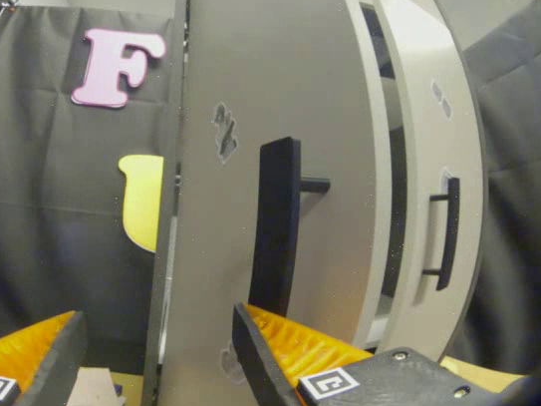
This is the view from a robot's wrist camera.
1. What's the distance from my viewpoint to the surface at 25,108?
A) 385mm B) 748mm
B) 748mm
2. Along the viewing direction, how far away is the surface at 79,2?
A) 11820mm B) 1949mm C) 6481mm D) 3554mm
B) 1949mm
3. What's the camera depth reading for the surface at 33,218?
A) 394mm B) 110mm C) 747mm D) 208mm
C) 747mm
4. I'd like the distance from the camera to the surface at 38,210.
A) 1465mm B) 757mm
B) 757mm
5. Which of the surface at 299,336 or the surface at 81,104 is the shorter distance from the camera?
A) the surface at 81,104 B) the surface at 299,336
B) the surface at 299,336
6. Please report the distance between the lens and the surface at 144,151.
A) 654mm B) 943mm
B) 943mm
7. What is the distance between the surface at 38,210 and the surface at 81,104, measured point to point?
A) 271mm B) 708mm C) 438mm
C) 438mm
